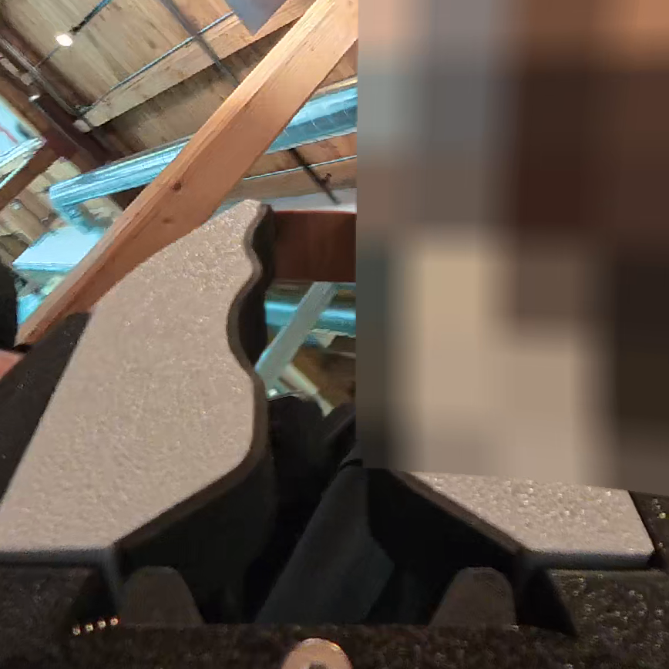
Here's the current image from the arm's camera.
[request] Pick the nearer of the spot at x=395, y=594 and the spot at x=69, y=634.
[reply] spot at x=69, y=634
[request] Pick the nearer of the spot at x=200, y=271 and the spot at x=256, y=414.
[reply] spot at x=256, y=414
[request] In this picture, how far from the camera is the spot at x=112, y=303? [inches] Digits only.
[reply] 3.7
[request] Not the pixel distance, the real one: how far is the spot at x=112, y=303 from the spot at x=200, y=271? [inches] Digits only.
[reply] 0.6
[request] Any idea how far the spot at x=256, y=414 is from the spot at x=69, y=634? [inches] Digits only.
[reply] 1.1
